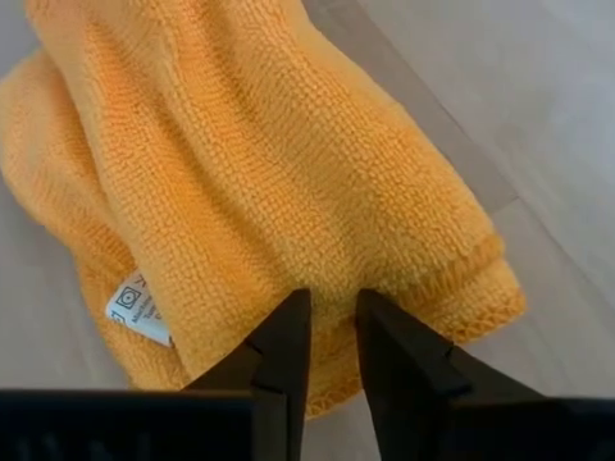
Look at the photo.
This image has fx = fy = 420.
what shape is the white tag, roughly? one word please rectangular
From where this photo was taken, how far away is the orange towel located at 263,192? It's roughly 108 mm from the lens.
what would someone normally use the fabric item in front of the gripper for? it's normally used for drying or wiping things.
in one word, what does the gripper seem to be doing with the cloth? grasping
